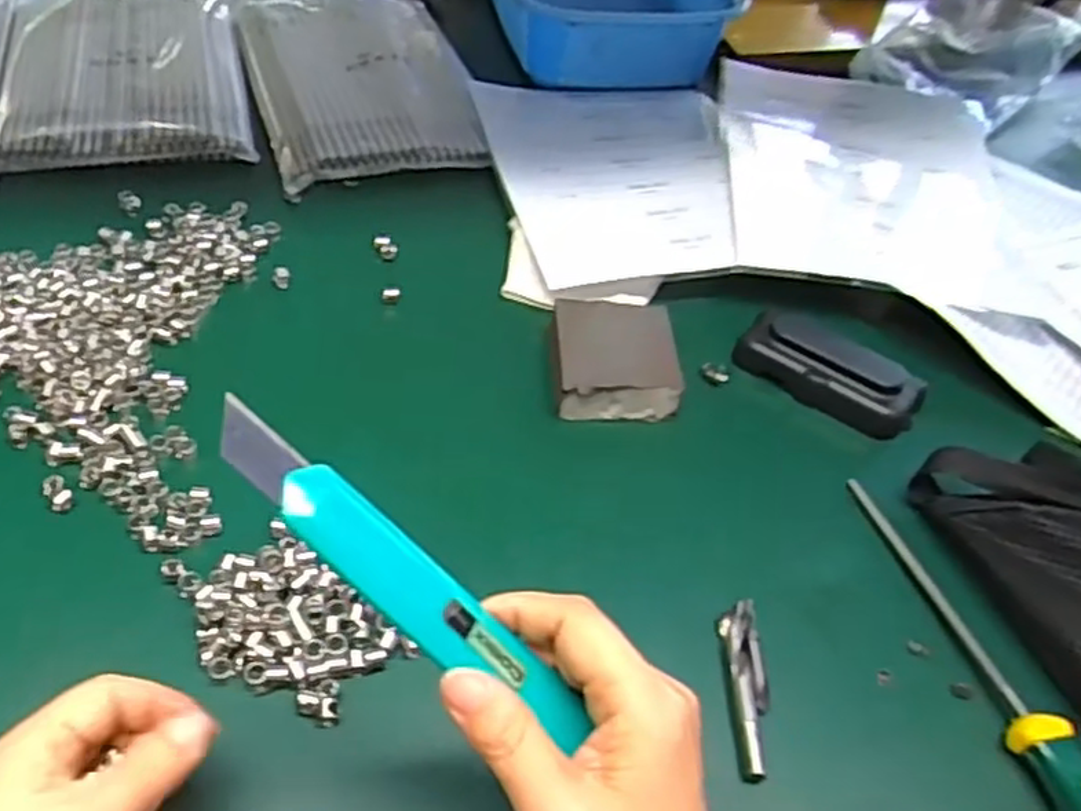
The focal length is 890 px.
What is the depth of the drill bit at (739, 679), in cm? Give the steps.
Edge pixels: (733, 604), (763, 780)
Actual size across the line of sight ≈ 7.9 cm
Size in the image = √((763 − 733)² + (780 − 604)²) = 179 px
Depth = focal length × actual size / size in the image = 890 × 7.9 / 179 = 39.3 cm
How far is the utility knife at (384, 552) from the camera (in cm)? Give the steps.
Edge pixels: (222, 415), (583, 743)
Actual size across the line of sight ≈ 14.6 cm
Size in the image = √((583 − 222)² + (743 − 415)²) = 488 px
Depth = focal length × actual size / size in the image = 890 × 14.6 / 488 = 26.6 cm
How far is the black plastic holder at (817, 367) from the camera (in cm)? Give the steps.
Edge pixels: (746, 330), (914, 416)
Actual size across the line of sight ≈ 10.9 cm
Size in the image = √((914 − 746)² + (416 − 330)²) = 189 px
Depth = focal length × actual size / size in the image = 890 × 10.9 / 189 = 51.3 cm
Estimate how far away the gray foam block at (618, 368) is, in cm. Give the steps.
Edge pixels: (553, 360), (678, 360)
Actual size across the line of sight ≈ 7.3 cm
Size in the image = 678 − 553 = 125 px
Depth = focal length × actual size / size in the image = 890 × 7.3 / 125 = 52.0 cm
